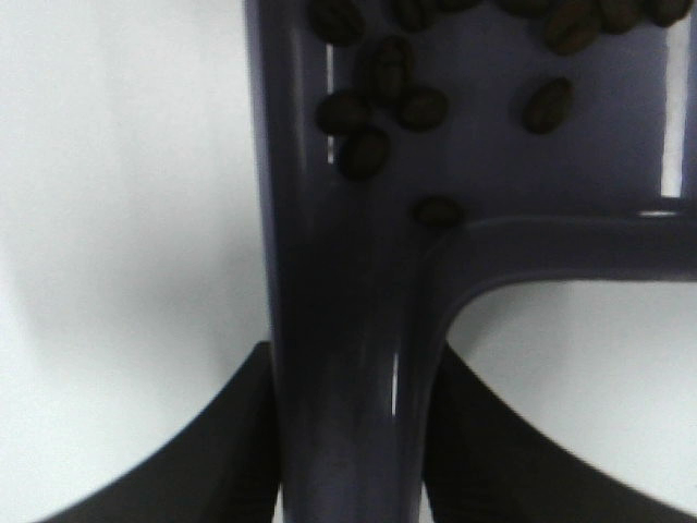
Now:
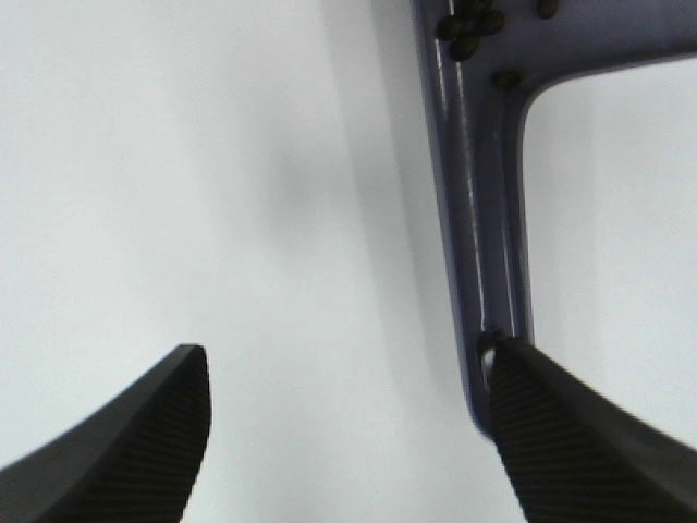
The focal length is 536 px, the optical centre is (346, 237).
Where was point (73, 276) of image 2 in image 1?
out of view
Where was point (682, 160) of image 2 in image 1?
out of view
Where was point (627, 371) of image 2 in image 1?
out of view
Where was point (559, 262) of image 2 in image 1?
out of view
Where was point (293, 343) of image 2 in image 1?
out of view
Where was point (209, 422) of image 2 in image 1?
on the gripper
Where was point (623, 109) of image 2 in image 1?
out of view
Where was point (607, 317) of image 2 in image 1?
out of view
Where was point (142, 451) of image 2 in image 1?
on the gripper
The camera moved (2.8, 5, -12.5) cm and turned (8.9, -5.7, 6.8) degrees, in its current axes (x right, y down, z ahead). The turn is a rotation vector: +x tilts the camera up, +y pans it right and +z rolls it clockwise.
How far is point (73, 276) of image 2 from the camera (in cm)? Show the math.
Same point in image 1: out of view, so can't triangulate
Depth by eye ≈ 23.8 cm
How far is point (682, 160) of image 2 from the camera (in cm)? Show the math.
Same point in image 1: out of view, so can't triangulate
Depth by eye ≈ 20.1 cm
